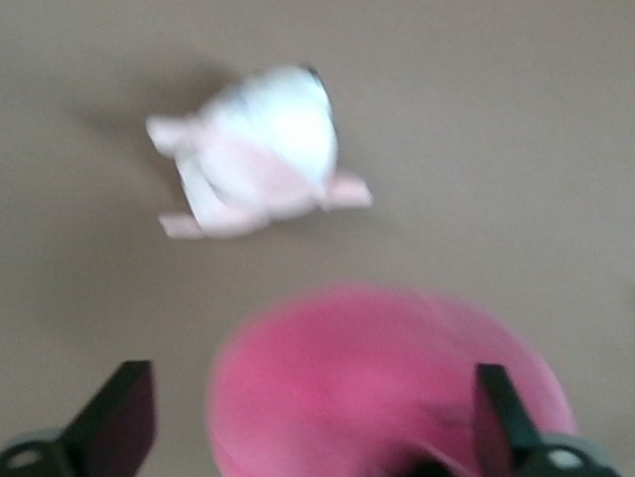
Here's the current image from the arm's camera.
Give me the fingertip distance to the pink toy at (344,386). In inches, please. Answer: 0.4 inches.
